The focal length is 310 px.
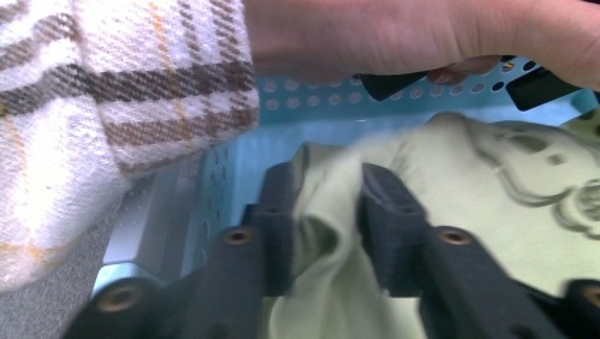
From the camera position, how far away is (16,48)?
85mm

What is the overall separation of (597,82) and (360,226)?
0.102m

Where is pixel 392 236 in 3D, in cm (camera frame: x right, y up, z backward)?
(2.1, -1.6, -7.1)

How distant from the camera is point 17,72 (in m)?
0.085

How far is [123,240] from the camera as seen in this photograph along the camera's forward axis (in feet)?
0.309

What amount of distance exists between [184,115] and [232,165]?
4.76 inches

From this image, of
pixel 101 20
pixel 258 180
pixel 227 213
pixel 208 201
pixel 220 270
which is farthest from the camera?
pixel 258 180

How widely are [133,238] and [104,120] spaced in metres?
0.036

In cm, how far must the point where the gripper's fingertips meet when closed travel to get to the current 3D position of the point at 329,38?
5.8

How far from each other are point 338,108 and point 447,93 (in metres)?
0.080

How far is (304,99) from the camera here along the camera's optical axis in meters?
0.221

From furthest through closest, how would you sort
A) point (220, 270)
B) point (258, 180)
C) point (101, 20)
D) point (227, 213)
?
point (258, 180) > point (227, 213) > point (101, 20) > point (220, 270)

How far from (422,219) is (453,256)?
11mm

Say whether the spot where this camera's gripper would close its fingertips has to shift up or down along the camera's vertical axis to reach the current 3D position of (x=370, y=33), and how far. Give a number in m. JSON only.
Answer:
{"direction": "up", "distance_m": 0.058}

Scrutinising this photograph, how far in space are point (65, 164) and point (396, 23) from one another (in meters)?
0.120

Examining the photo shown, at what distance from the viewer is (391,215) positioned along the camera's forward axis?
0.230ft

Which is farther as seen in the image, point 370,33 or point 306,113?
point 306,113

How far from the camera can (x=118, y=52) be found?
0.086 meters

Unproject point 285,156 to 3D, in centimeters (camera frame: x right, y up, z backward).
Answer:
(-1.1, 0.9, -22.8)

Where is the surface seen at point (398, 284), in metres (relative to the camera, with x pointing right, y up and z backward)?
(0.024, -0.028, -0.074)

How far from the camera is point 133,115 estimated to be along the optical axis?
9.1cm

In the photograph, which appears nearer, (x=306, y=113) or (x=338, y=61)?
(x=338, y=61)

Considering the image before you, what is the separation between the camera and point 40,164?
0.089 metres

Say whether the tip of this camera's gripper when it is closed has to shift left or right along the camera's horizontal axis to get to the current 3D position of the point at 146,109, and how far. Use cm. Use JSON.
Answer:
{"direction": "left", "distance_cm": 5.5}

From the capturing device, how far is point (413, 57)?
0.397ft

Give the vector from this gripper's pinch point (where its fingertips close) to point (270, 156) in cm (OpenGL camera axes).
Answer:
(-3.0, 1.6, -11.5)

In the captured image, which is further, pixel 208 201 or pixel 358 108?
pixel 358 108
